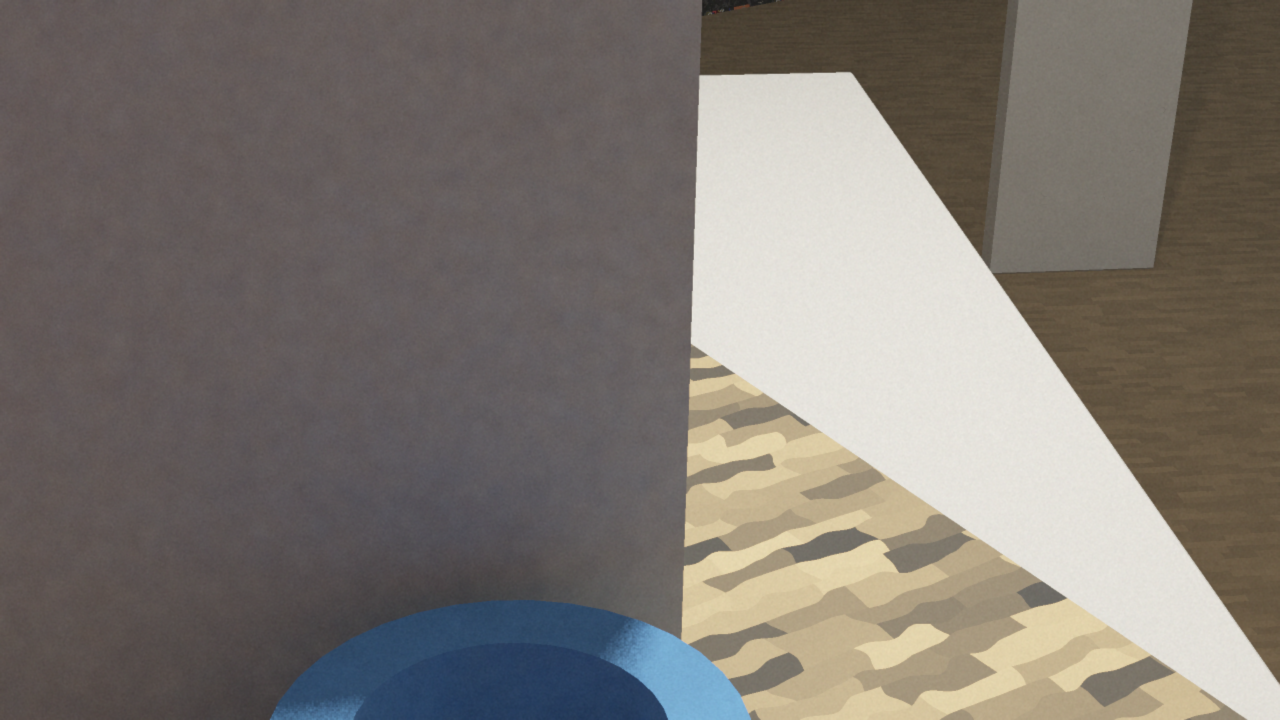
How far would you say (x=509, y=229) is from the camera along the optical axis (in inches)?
18.76

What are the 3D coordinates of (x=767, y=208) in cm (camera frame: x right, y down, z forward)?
(5.8, -6.9, 88.4)

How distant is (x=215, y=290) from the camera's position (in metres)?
0.47

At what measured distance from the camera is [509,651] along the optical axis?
491 mm

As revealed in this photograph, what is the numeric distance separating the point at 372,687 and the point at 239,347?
0.292 ft

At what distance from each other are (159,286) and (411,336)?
0.204 feet

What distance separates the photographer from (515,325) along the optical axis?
0.49 metres

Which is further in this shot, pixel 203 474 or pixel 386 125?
pixel 203 474

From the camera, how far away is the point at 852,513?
0.64 meters

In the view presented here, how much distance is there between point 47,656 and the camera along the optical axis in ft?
1.65

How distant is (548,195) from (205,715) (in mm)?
171

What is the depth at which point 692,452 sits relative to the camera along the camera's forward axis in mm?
678

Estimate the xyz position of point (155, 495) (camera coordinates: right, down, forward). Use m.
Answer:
(-0.122, 0.034, 0.488)

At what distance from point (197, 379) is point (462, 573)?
90 mm

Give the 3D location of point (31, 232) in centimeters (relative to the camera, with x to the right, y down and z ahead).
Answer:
(-14.1, -3.0, 45.2)

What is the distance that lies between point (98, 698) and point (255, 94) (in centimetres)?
17.1

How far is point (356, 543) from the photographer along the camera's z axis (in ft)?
1.66

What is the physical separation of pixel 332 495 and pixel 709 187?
1.437 feet

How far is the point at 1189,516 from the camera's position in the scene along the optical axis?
2063 millimetres
